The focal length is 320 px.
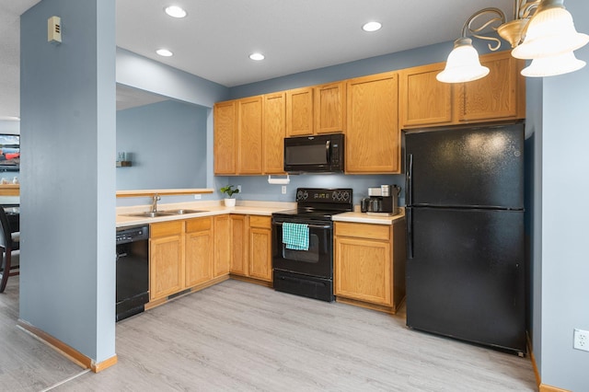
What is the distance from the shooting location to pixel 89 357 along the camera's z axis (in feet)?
7.04

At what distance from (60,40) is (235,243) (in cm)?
256

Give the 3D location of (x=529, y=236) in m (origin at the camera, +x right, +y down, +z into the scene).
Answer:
(1.75, 0.30, 2.41)

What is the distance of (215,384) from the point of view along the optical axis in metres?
1.97

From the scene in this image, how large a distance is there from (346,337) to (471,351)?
0.90 meters

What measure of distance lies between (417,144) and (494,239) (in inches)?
35.7

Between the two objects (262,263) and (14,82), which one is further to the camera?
(14,82)

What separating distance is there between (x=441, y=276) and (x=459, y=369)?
65cm

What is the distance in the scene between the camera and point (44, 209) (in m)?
2.50

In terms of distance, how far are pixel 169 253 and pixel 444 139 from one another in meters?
2.72

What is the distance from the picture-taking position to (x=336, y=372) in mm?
2100

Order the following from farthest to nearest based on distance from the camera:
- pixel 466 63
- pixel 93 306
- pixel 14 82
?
pixel 14 82
pixel 93 306
pixel 466 63

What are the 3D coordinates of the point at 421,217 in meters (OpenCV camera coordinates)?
(1.01, 0.17, 2.60)

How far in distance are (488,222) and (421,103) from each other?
130 cm

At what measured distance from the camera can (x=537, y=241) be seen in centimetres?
198

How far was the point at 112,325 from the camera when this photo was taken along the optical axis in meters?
2.21

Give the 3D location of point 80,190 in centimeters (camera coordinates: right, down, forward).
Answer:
(-145, -3, 220)

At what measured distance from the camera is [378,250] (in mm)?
3020

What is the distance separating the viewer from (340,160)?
11.5 feet

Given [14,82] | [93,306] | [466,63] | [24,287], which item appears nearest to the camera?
[466,63]

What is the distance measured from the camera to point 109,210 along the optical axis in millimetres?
2160

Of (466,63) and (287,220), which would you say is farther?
(287,220)

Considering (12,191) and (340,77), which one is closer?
(340,77)
